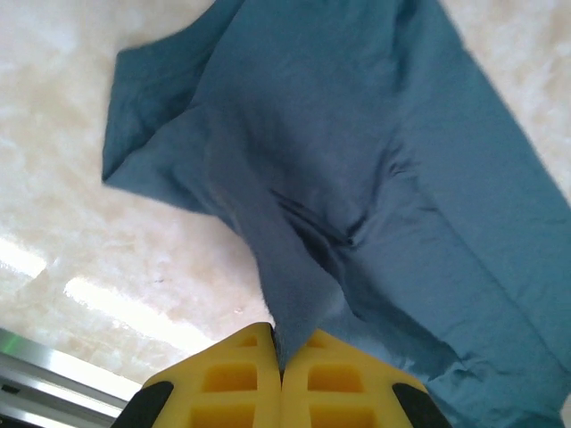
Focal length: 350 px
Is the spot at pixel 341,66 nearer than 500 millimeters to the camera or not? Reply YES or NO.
YES
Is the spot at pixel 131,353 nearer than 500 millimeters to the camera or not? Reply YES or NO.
YES
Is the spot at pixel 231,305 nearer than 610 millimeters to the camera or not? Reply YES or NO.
YES
